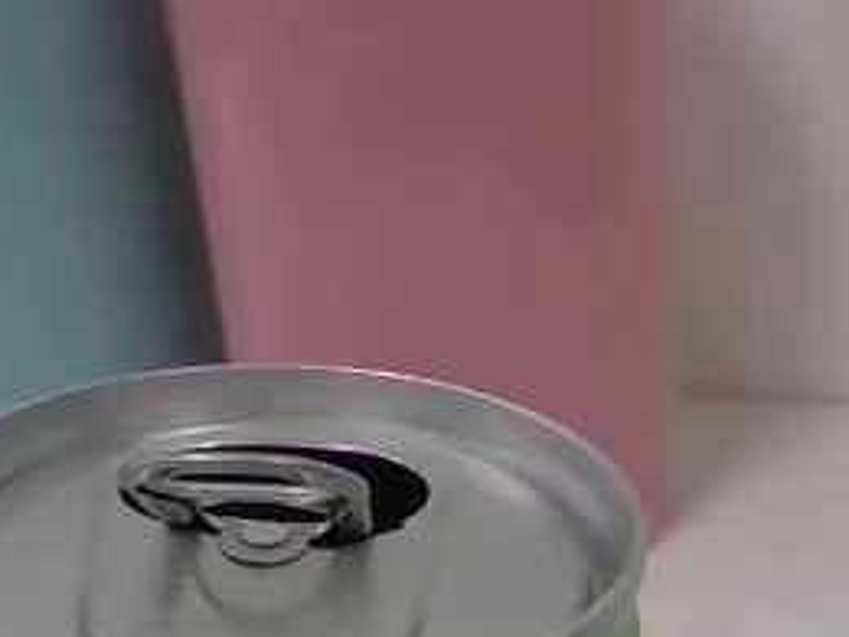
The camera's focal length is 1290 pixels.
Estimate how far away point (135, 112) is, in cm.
44.6
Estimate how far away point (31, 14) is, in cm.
41.4
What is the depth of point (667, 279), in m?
0.39
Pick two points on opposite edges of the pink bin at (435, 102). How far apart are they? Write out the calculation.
Actual size ≈ 14.1 cm
Edge pixels: (197, 164), (674, 164)
Size in the image = 674 - 197 = 477 px
